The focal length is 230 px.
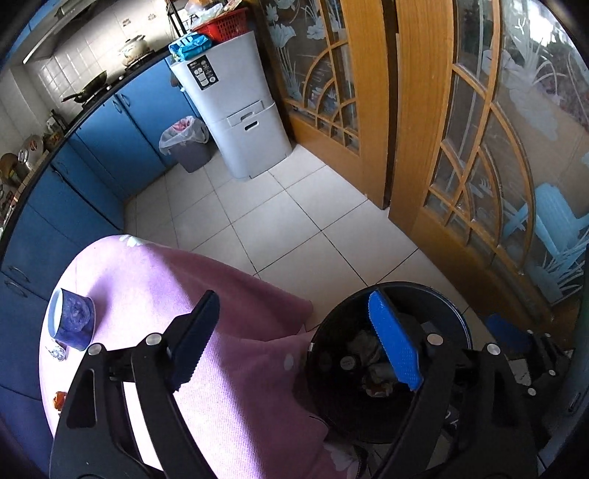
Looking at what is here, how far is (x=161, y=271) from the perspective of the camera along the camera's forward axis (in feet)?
0.636

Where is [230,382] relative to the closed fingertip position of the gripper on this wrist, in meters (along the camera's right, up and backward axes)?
(-0.045, -0.069, -0.001)

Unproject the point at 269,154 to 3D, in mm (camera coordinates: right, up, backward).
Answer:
(-126, 412, -1094)

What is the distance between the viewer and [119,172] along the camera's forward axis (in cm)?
118.5

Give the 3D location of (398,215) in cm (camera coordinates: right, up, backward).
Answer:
(37.4, 7.5, -74.5)

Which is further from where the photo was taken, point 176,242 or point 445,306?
point 176,242

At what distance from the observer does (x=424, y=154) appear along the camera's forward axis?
1.548 ft

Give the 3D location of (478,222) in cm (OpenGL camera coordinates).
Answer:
(46.1, 3.4, -42.8)

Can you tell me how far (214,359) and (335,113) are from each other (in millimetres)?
800

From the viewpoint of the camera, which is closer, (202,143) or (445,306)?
(445,306)

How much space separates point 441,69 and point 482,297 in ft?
2.057

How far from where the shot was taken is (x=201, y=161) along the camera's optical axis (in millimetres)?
1308

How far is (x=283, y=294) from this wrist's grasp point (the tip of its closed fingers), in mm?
416

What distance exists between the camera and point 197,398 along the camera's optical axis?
0.126m

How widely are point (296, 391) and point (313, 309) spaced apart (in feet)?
1.607

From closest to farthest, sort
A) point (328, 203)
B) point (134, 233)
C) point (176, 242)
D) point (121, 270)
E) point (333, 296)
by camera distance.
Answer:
point (121, 270)
point (333, 296)
point (328, 203)
point (176, 242)
point (134, 233)

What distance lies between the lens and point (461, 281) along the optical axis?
57.4 cm

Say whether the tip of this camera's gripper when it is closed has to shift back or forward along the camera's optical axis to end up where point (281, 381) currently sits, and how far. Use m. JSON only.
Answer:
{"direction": "forward", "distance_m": 0.069}

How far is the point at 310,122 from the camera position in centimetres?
92.2

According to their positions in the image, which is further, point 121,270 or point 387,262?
point 387,262

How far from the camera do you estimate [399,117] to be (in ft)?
1.540

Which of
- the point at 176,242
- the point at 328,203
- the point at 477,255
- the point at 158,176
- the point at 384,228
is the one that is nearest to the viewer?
the point at 477,255

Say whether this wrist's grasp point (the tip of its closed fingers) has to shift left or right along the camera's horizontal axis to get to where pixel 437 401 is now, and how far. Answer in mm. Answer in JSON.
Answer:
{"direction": "right", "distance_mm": 41}

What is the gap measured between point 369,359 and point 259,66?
106.9cm

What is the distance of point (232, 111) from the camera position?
83.5 centimetres

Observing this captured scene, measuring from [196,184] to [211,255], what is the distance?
54.5 centimetres

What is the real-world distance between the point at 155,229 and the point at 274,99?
98.0 cm
